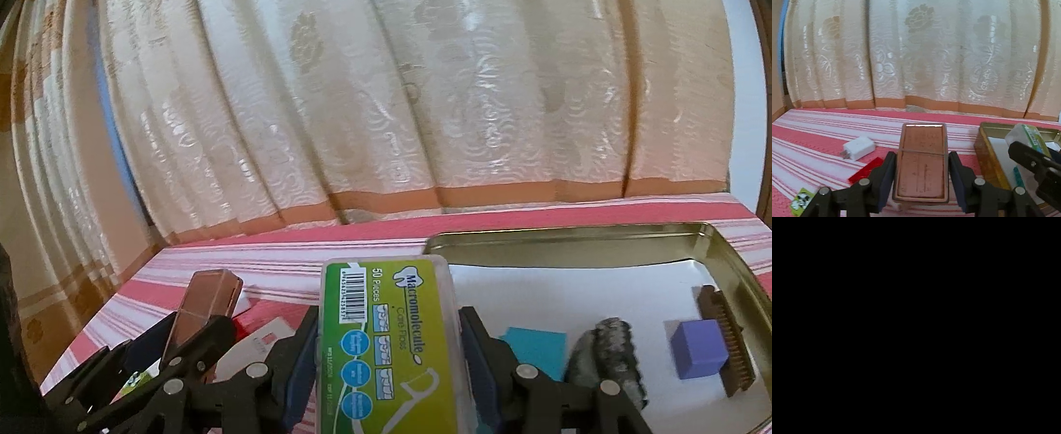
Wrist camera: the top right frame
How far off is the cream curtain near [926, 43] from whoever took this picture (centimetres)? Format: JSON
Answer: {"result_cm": 31.9}
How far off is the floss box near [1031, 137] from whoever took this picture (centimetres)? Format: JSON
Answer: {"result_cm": 10.9}
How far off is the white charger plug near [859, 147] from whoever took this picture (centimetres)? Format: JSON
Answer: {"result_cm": 21.7}
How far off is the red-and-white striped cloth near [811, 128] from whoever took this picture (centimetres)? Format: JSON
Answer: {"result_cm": 28.5}
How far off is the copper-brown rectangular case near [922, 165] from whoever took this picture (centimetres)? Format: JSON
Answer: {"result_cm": 10.5}
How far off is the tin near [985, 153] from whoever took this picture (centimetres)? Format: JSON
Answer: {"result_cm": 20.6}
